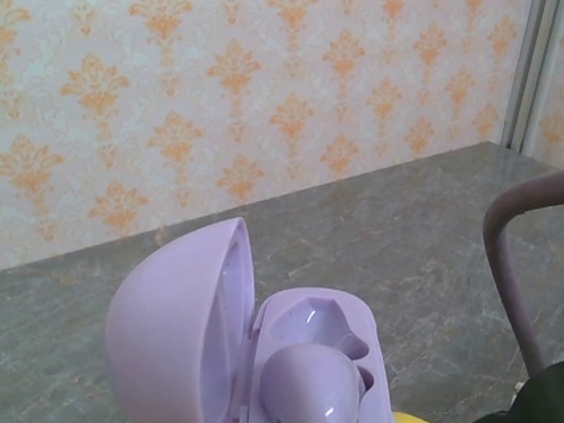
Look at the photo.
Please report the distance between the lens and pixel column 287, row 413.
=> 61 mm.
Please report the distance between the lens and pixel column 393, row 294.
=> 477 mm.
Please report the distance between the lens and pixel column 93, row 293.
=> 482 mm.
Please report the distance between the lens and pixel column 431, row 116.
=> 751 mm.
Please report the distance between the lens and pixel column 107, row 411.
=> 361 mm.
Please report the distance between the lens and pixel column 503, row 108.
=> 830 mm.
